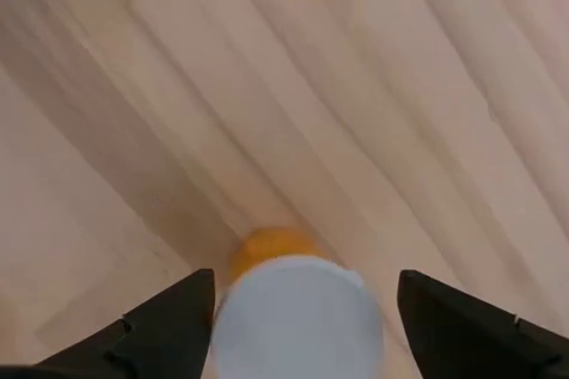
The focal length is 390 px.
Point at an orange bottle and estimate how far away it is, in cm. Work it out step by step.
Location: (298, 338)
Edge pixels: (217, 308), (382, 354)
Size in the image = √((382 - 217)² + (354 - 308)²) = 171 px
Actual size ≈ 4.3 cm
Depth = focal length × actual size / size in the image = 390 × 4.3 / 171 = 9.8 cm
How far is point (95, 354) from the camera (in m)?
0.060
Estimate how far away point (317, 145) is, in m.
0.159
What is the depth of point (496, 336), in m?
0.068
